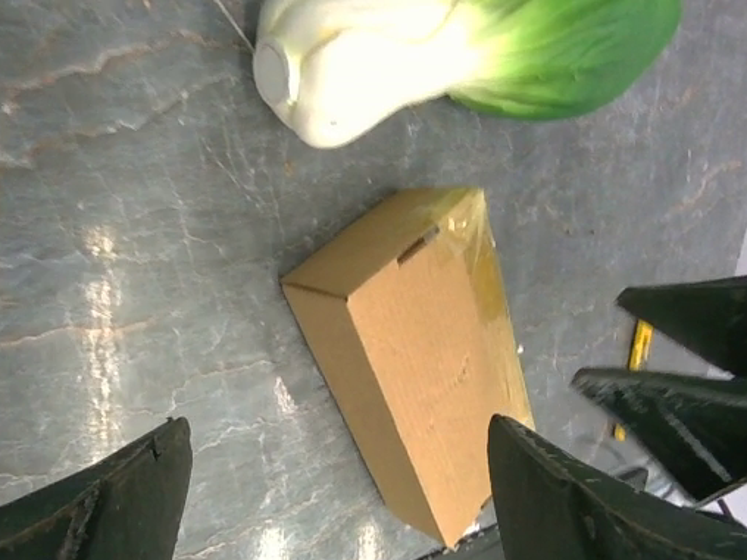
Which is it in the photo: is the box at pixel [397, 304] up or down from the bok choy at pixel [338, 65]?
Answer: down
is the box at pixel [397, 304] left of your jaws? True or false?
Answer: false
